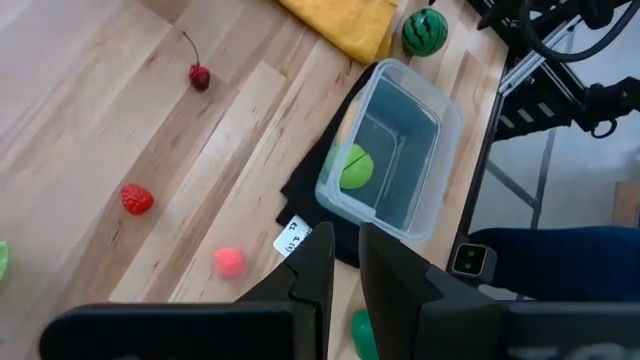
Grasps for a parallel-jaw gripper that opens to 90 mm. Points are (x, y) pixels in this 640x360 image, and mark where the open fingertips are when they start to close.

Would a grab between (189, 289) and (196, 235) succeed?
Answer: No

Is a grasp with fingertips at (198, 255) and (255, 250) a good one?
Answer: Yes

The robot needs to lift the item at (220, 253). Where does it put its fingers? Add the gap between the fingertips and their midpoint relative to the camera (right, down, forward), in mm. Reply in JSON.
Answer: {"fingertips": [[215, 285], [238, 238]], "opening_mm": 48, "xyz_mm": [-93, 77, 316]}

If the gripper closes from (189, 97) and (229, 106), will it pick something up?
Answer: No

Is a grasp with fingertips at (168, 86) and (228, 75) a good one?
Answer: Yes

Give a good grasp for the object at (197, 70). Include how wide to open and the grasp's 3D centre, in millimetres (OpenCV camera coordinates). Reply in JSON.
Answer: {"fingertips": [[177, 70], [219, 87]], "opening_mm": 42, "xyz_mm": [-125, -105, 327]}

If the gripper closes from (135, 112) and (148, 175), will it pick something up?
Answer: No

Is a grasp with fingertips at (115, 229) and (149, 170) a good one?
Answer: Yes

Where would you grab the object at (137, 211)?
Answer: [[110, 209], [163, 191]]

